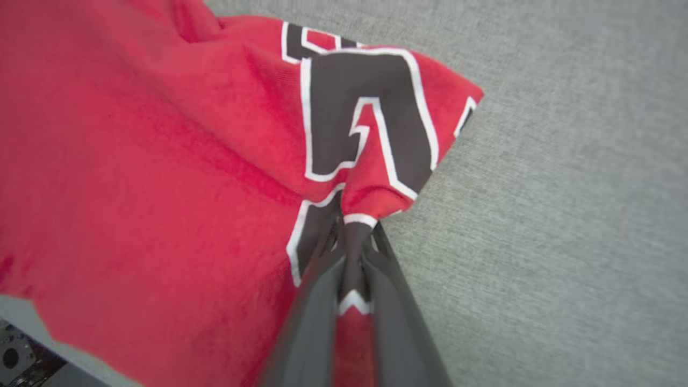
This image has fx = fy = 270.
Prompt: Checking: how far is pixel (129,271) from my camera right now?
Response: 10.6cm

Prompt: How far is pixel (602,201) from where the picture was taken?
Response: 10.5cm

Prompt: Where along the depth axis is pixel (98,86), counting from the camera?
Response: 11.2cm

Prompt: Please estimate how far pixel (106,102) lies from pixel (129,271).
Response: 7.4cm

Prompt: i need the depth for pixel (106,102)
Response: 11.2cm

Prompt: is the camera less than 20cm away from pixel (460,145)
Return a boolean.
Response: true

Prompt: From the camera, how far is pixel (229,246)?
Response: 10.6cm

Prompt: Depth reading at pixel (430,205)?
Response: 10.8cm

